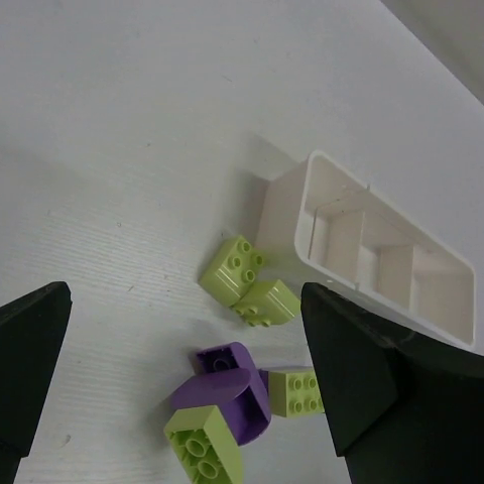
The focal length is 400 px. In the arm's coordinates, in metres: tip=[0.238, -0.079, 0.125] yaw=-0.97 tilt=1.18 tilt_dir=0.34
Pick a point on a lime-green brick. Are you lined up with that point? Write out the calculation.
Lime-green brick: at (198, 433)
Spot straight below the gripper: (91, 310)
Offset right in the picture ~ 0.052 m
Offset up in the picture ~ -0.072 m
Picture right, in the arm's axes = (cos(yaw), sin(yaw)) = (cos(-0.97), sin(-0.97)) = (0.565, -0.825)
Picture up, in the arm's axes = (-sin(yaw), cos(yaw)) = (0.825, 0.565)
Move = offset right * picture right + offset up * picture up = 0.052 * (0.565, -0.825) + (-0.072) * (0.825, 0.565) = (-0.030, -0.084) m
New position = tip + move = (0.238, -0.079) + (-0.030, -0.084) = (0.208, -0.163) m
Distance to move = sqrt((-0.030)**2 + (-0.084)**2) = 0.089 m
Lined up (within 0.02 m)? 0.089 >= 0.02, so no
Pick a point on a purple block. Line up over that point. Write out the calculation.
Purple block: at (227, 388)
Spot straight below the gripper: (91, 310)
Offset right in the picture ~ 0.076 m
Offset up in the picture ~ -0.050 m
Picture right, in the arm's axes = (cos(yaw), sin(yaw)) = (cos(-0.97), sin(-0.97)) = (0.565, -0.825)
Picture up, in the arm's axes = (-sin(yaw), cos(yaw)) = (0.825, 0.565)
Move = offset right * picture right + offset up * picture up = 0.076 * (0.565, -0.825) + (-0.050) * (0.825, 0.565) = (0.002, -0.091) m
New position = tip + move = (0.238, -0.079) + (0.002, -0.091) = (0.240, -0.170) m
Distance to move = sqrt(0.002**2 + (-0.091)**2) = 0.091 m
Lined up before the move (within 0.02 m)? 0.091 >= 0.02, so no
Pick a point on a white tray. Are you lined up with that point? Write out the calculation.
White tray: at (332, 232)
Spot straight below the gripper: (91, 310)
Offset right in the picture ~ 0.236 m
Offset up in the picture ~ 0.084 m
Picture right, in the arm's axes = (cos(yaw), sin(yaw)) = (cos(-0.97), sin(-0.97)) = (0.565, -0.825)
Picture up, in the arm's axes = (-sin(yaw), cos(yaw)) = (0.825, 0.565)
Move = offset right * picture right + offset up * picture up = 0.236 * (0.565, -0.825) + 0.084 * (0.825, 0.565) = (0.203, -0.147) m
New position = tip + move = (0.238, -0.079) + (0.203, -0.147) = (0.441, -0.226) m
Distance to move = sqrt(0.203**2 + (-0.147)**2) = 0.251 m
Lined up (within 0.02 m)? 0.251 >= 0.02, so no
